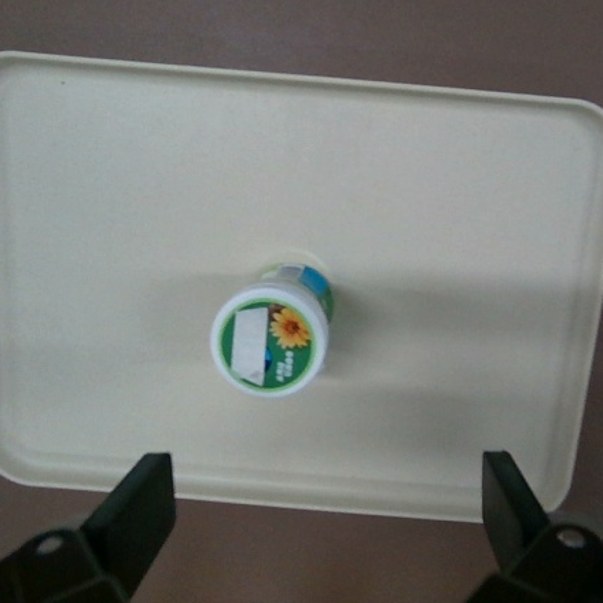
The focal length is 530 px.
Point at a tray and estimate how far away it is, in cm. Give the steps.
Pixel: (84, 165)
Edge pixels: (260, 504), (296, 75)
Span in pixels = √((296 − 260)² + (504 − 75)²) = 431 px
Physical span ≈ 27.3 cm
Depth = focal length × physical span / span in pixels = 530 × 27.3 / 431 = 33.6 cm
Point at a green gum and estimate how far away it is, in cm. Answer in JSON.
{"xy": [271, 342], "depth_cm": 24.7}
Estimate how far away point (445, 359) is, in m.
0.335
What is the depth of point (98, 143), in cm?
31.2
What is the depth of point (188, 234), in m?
0.322
